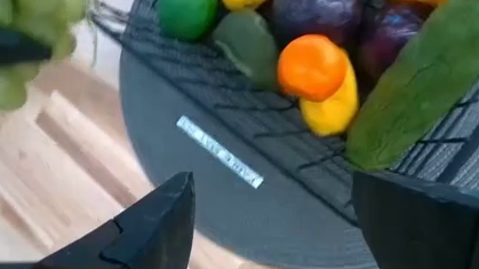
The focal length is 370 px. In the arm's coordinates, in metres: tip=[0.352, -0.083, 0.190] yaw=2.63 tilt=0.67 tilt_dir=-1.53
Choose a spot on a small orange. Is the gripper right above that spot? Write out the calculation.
Small orange: pixel (311, 62)
Going straight down, the gripper lands at: (352, 193)
Error right in the picture ~ -0.011 m
Error up in the picture ~ 0.080 m
Picture right, in the arm's axes = (cos(yaw), sin(yaw)) = (cos(2.63), sin(2.63)) = (-0.872, 0.490)
Picture up, in the arm's axes = (-sin(yaw), cos(yaw)) = (-0.490, -0.872)
Move = error right * picture right + error up * picture up = -0.011 * (-0.872, 0.490) + 0.080 * (-0.490, -0.872) = (-0.030, -0.075) m
New position = tip + move = (0.352, -0.083) + (-0.030, -0.075) = (0.322, -0.158) m
Length of the move = sqrt((-0.030)**2 + (-0.075)**2) = 0.081 m
Lined up (within 0.02 m)? 0.081 >= 0.02, so no
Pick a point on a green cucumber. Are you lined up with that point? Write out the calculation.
Green cucumber: pixel (433, 73)
Going straight down, the gripper lands at: (352, 193)
Error right in the picture ~ 0.055 m
Error up in the picture ~ 0.061 m
Picture right, in the arm's axes = (cos(yaw), sin(yaw)) = (cos(2.63), sin(2.63)) = (-0.872, 0.490)
Picture up, in the arm's axes = (-sin(yaw), cos(yaw)) = (-0.490, -0.872)
Move = error right * picture right + error up * picture up = 0.055 * (-0.872, 0.490) + 0.061 * (-0.490, -0.872) = (-0.078, -0.026) m
New position = tip + move = (0.352, -0.083) + (-0.078, -0.026) = (0.274, -0.109) m
Length of the move = sqrt((-0.078)**2 + (-0.026)**2) = 0.082 m
Lined up (within 0.02 m)? 0.082 >= 0.02, so no
